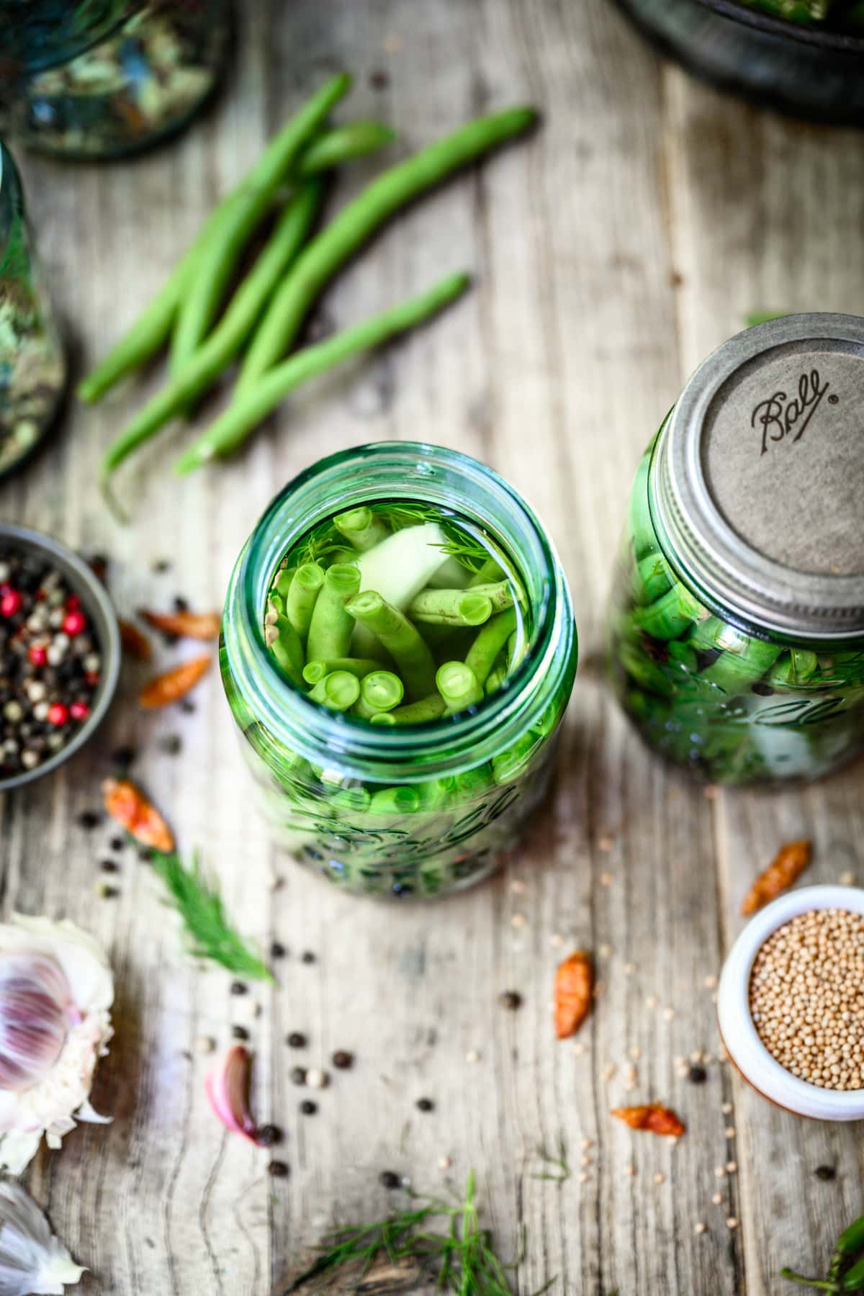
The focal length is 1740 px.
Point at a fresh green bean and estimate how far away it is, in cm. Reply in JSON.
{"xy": [246, 223], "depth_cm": 50.3}
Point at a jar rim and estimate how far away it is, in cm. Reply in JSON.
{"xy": [348, 729], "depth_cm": 38.0}
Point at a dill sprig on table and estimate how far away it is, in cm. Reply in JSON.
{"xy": [206, 916], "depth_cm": 47.2}
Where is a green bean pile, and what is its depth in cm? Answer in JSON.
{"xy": [280, 278], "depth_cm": 51.0}
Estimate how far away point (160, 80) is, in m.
0.510
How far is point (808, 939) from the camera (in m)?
0.450
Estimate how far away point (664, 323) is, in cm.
51.5
